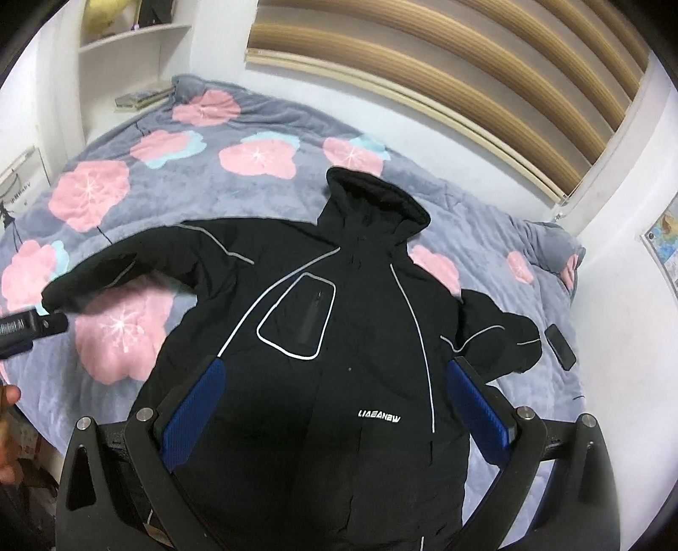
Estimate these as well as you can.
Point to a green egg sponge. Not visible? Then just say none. none
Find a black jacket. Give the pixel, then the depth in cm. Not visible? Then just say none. (322, 339), 41.8 cm
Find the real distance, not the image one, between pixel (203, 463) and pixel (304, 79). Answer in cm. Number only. 110.5
